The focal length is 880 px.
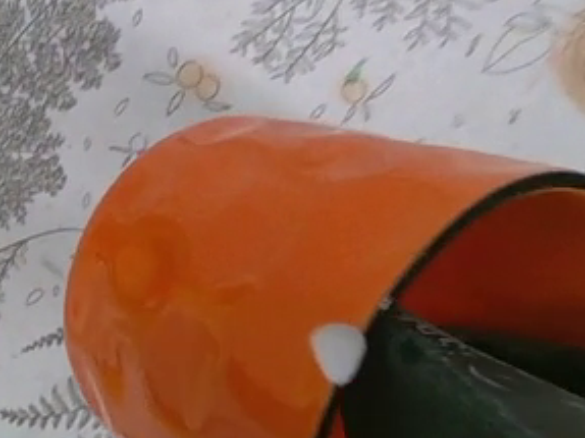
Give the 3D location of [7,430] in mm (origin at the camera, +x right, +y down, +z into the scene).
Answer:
(-114, 85, 339)

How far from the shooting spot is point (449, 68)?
12.54 inches

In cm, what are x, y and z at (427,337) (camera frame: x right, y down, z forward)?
(1.6, 1.5, 11.7)

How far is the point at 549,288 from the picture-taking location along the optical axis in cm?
18.5

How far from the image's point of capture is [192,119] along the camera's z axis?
0.321m

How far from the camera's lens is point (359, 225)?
5.57 inches

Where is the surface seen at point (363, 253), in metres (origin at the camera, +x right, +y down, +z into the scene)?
(0.010, 0.005, 0.136)

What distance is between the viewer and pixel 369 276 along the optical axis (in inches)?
5.24

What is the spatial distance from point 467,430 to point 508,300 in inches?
3.95

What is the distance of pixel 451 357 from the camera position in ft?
0.361

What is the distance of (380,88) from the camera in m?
0.319

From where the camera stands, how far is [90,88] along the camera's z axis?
0.318 m

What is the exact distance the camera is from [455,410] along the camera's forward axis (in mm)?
98

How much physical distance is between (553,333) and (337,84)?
15.3cm
